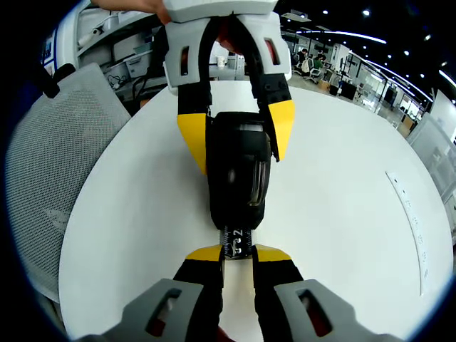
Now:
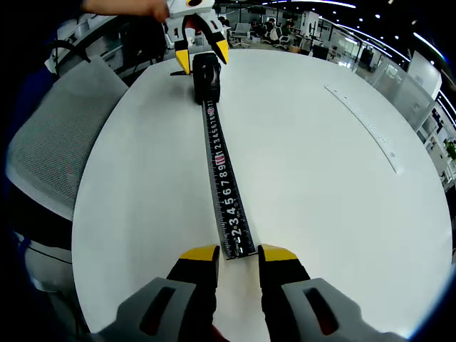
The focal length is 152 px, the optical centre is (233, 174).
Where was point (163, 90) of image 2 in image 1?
[165, 149]
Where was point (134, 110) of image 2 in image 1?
[117, 179]
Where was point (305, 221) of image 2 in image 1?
out of view
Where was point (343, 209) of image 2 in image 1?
out of view
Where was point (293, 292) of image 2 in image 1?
on the gripper
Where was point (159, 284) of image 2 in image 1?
on the gripper
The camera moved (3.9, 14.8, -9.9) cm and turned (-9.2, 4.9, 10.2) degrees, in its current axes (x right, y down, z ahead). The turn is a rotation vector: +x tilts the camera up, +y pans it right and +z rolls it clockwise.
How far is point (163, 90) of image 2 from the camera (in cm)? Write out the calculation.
Match in image 1: (165, 149)
Lens distortion: too large to triangulate
Depth: about 29.1 cm
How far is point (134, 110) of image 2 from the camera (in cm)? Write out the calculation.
Match in image 1: (117, 179)
Lens distortion: too large to triangulate
Depth: about 25.3 cm
